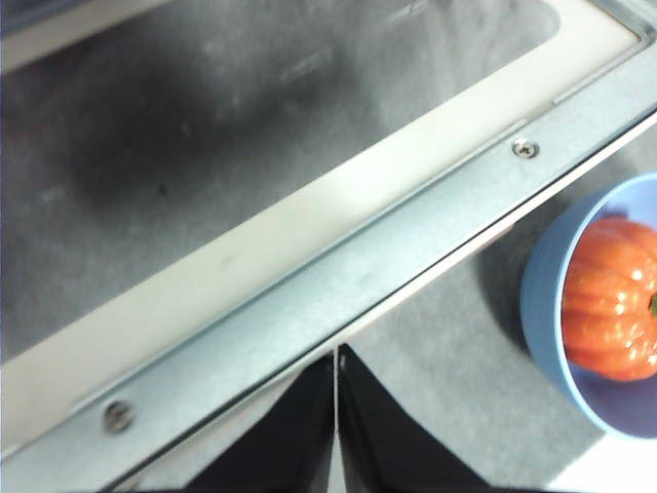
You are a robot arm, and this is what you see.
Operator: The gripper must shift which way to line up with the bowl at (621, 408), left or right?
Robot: right
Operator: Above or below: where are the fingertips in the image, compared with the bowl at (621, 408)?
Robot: above
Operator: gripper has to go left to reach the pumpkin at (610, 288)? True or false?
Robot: false
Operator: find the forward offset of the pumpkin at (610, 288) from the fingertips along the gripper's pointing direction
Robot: 98 mm
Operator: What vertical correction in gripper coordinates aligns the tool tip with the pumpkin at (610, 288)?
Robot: down 26 mm
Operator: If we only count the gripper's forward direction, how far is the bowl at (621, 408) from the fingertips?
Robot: 102 mm
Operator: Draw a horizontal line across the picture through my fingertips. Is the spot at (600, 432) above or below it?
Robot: below
